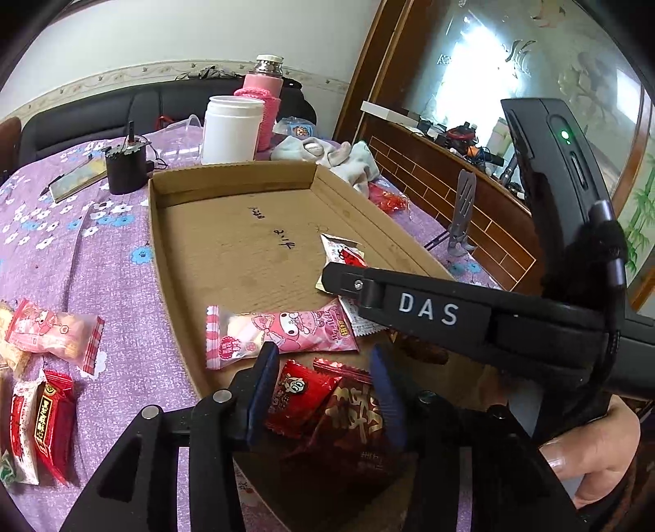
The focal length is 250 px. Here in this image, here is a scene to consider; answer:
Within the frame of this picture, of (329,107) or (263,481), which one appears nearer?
(263,481)

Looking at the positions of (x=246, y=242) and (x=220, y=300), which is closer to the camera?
(x=220, y=300)

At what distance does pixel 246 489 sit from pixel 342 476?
0.161ft

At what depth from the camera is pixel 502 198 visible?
2.102ft

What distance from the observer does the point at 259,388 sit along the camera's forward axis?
83 mm

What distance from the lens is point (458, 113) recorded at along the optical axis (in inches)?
34.89

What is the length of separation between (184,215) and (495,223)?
871 mm

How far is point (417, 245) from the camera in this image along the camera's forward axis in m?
0.227

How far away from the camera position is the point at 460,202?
0.202 meters

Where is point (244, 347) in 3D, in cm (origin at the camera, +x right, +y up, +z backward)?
(-4.4, -3.6, -13.1)

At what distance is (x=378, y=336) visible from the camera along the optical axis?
0.579 ft

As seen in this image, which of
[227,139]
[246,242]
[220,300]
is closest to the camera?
[220,300]

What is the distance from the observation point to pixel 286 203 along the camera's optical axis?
10.73 inches

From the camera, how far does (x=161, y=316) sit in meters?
0.140

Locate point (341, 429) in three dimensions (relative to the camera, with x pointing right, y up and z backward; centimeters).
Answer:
(0.9, -7.3, -10.8)

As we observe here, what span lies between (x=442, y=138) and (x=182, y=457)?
1.147m

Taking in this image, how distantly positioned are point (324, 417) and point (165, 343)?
104 millimetres

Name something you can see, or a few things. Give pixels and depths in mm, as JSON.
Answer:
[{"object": "pink-sleeved flask", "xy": [265, 94], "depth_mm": 318}, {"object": "pink cartoon snack packet", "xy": [282, 331], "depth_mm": 141}, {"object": "shallow cardboard tray", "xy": [229, 244], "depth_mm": 202}, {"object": "white jar", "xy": [231, 128], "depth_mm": 270}]
